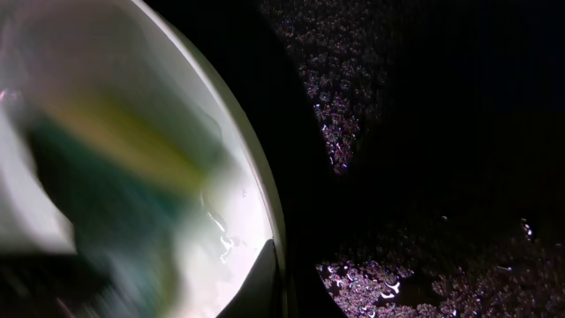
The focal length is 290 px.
Camera distance of the spot at 180,206?
a. 0.065 metres b. 0.110 metres c. 0.039 metres
Answer: b. 0.110 metres
How far is the spot at 375,271 from where the picture was taken?
a. 0.091 metres b. 0.057 metres c. 0.036 metres
Answer: a. 0.091 metres
Judging from the image, how far is the spot at 74,227 from the spot at 90,149?
a. 0.013 metres b. 0.096 metres c. 0.026 metres d. 0.049 metres
Answer: d. 0.049 metres
